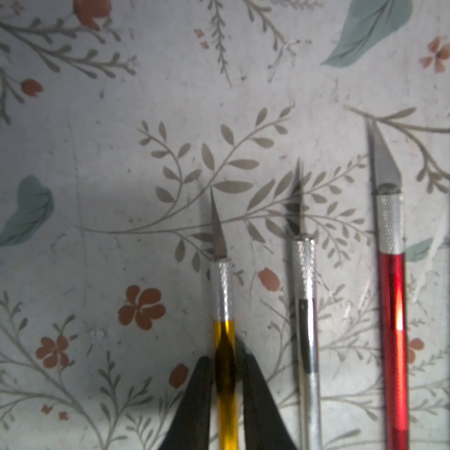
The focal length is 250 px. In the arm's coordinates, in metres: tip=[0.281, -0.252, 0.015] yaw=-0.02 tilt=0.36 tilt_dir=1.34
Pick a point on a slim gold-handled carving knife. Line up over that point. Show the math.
Slim gold-handled carving knife: pixel (221, 303)
Spot straight below the gripper: (224, 367)
Error right in the image ≈ -0.001 m
Error up in the image ≈ 0.024 m
Image right, in the arm's axes = (cos(yaw), sin(yaw)) = (cos(-0.02), sin(-0.02)) = (1.000, -0.020)
Image up, in the arm's axes = (-sin(yaw), cos(yaw)) = (0.020, 1.000)
Move = error right × image right + error up × image up = -0.001 × (1.000, -0.020) + 0.024 × (0.020, 1.000) = (-0.001, 0.024) m
Target = tip + move = (0.281, -0.252) + (-0.001, 0.024) = (0.280, -0.228) m
Distance to move = √((-0.001)² + 0.024²) = 0.024 m
Lined up already (within 0.02 m)? 0.024 ≥ 0.02, so no
